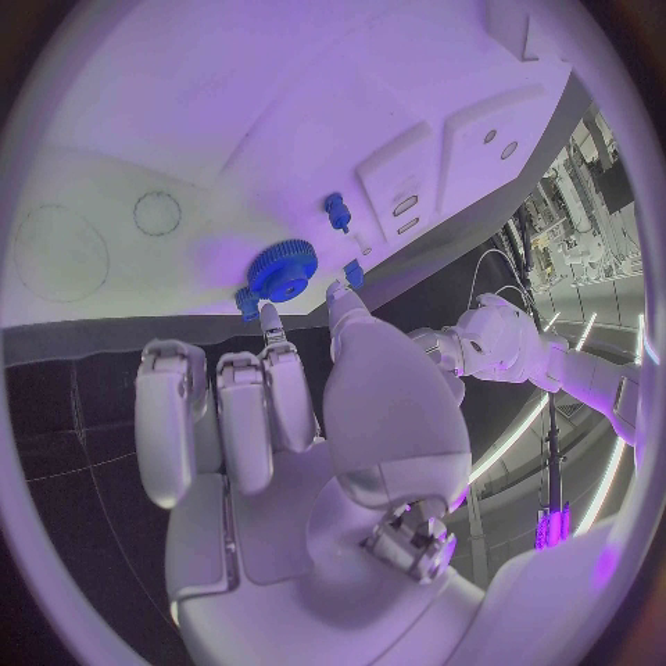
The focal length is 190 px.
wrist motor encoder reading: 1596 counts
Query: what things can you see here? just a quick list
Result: blue plastic parts, white table, robot hand, robot arm, light strips
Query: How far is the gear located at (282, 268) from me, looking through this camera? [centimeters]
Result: 13.6 cm
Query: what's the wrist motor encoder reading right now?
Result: the wrist motor encoder reads 1596 counts.
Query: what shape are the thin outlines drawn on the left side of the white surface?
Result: circles
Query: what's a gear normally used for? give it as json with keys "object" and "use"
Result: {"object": "gear", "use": "passing on rotation and torque between moving parts"}
